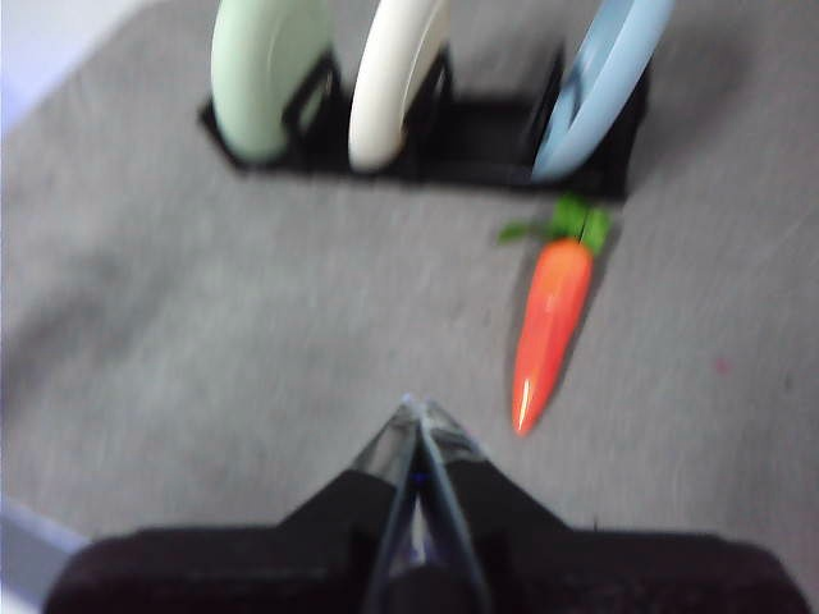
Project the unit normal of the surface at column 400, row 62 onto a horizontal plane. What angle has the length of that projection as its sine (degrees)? 76
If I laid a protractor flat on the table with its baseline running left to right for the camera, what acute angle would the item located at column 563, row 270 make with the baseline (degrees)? 66
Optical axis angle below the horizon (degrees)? 53
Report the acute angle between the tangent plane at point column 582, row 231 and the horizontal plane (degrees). 27
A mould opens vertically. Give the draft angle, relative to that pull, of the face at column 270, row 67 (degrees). 20
